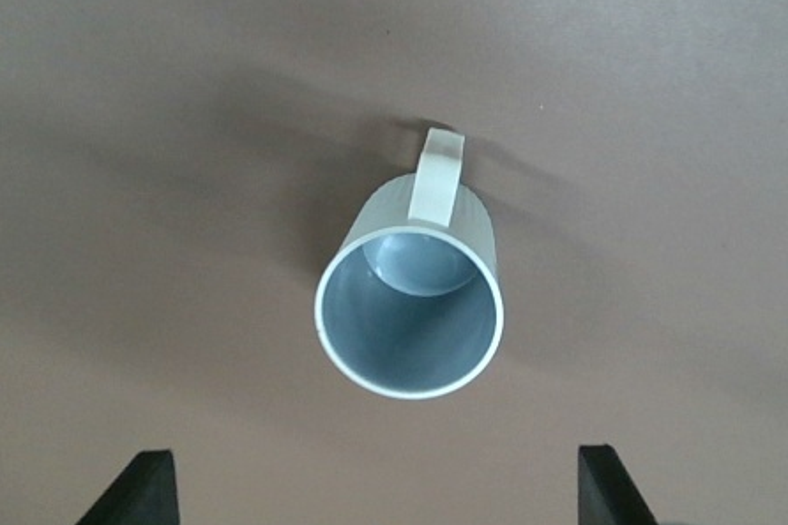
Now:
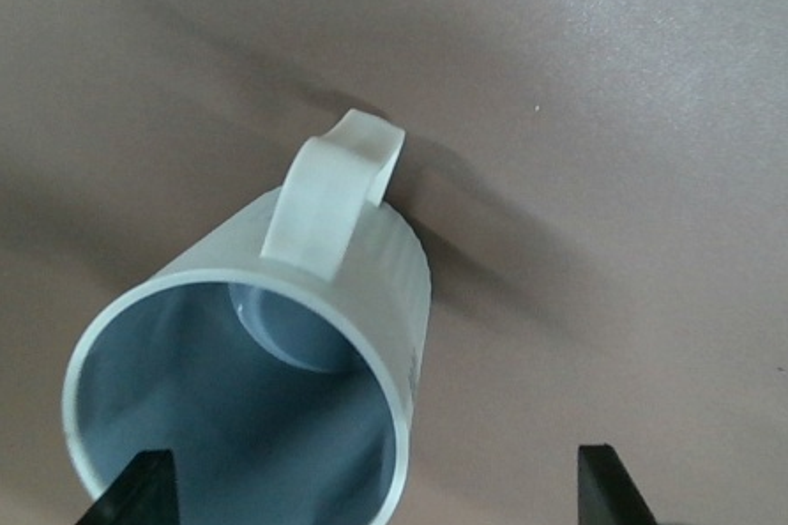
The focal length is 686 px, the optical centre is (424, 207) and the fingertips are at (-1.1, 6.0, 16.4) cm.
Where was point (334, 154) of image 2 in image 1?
[441, 159]
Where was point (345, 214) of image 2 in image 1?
[449, 189]
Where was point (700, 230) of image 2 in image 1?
[657, 165]
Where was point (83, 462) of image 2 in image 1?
[336, 356]
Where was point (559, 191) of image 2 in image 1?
[564, 156]
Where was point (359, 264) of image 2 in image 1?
[457, 218]
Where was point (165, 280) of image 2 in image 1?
[355, 242]
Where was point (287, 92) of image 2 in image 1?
[386, 123]
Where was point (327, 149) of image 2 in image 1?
[436, 157]
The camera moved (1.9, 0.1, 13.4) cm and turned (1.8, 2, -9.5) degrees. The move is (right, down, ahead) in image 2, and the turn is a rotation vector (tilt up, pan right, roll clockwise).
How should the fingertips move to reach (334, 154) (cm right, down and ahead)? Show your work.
Match in image 1: (441, 159)
Lens distortion: small
Without the rotation = (441, 159) rotated by (-1.8, -2, 9.5) degrees = (423, 182)
Parallax in x = 423 - 334 = 89 px
Pixels from centre = 423 - 424 = -1 px
Depth = (focal length * move right - pixels from centre * move ahead) / parallax = (686 * 1.9 - (-1) * 13.4) / 89 = (1303.4 - (-13.4)) / 89 = 1316.8 / 89 = 14.8 cm
Right of the camera = (x - centre x) * depth / focal length = (334 - 424) * 14.8 / 686 = -1.9 cm
Down from the camera = (y - centre y) * depth / focal length = (154 - 207) * 14.8 / 686 = -1.1 cm
From the fingertips = (right, down, depth) - fingertips = (-1.9, -1.1, 14.8) - (-1.1, 6.0, 16.4) = (-0.8, -7.1, -1.6) cm
Between the fingers? no
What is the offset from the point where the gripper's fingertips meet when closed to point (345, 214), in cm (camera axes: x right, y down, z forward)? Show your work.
Match in image 1: (449, 189)
Lens distortion: small
Without the rotation = (449, 189) rotated by (-1.8, -2, 9.5) degrees = (426, 213)
Parallax in x = 426 - 345 = 81 px
Pixels from centre = 426 - 424 = 2 px
Depth = (focal length * move right - pixels from centre * move ahead) / parallax = (686 * 1.9 - 2 * 13.4) / 81 = (1303.4 - 26.8) / 81 = 1276.6 / 81 = 15.8 cm
Right of the camera = (x - centre x) * depth / focal length = (345 - 424) * 15.8 / 686 = -1.8 cm
Down from the camera = (y - centre y) * depth / focal length = (214 - 207) * 15.8 / 686 = 0.2 cm
From the fingertips = (right, down, depth) - fingertips = (-1.8, 0.2, 15.8) - (-1.1, 6.0, 16.4) = (-0.7, -5.8, -0.6) cm
Between the fingers? no
